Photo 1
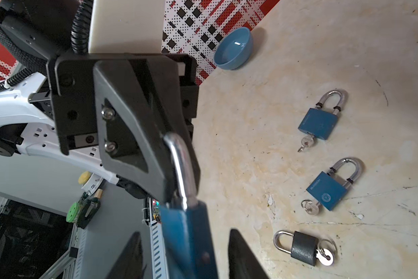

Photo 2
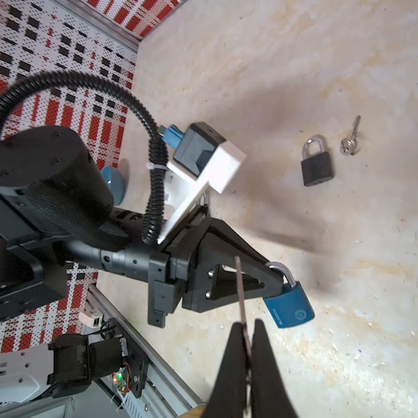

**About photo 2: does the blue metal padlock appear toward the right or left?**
right

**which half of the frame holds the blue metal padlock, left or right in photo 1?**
right

